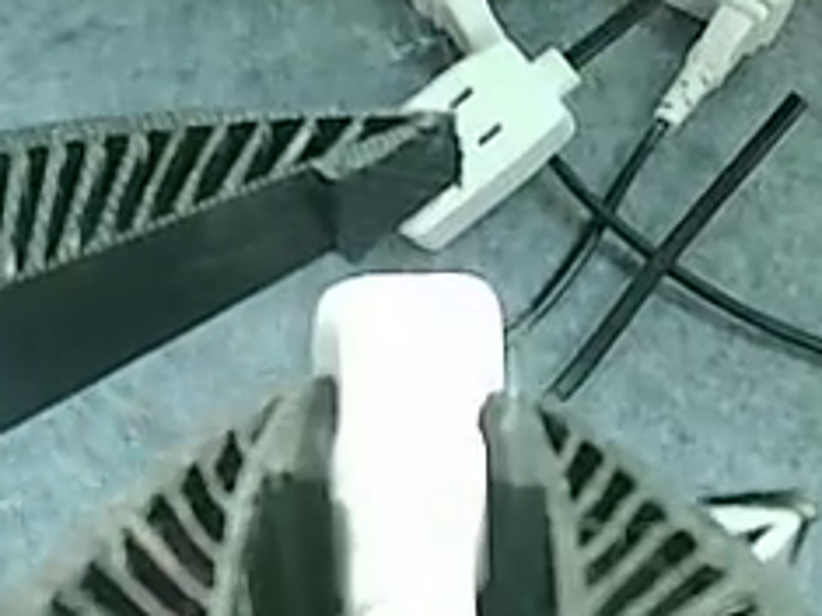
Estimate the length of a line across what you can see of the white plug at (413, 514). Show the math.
True size ≈ 1.0 cm
Edges: (334, 514), (484, 514)
Size in pixels = 484 − 334 = 150 px
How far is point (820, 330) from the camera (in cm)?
40.2
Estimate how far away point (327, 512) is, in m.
0.111
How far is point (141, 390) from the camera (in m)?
0.374
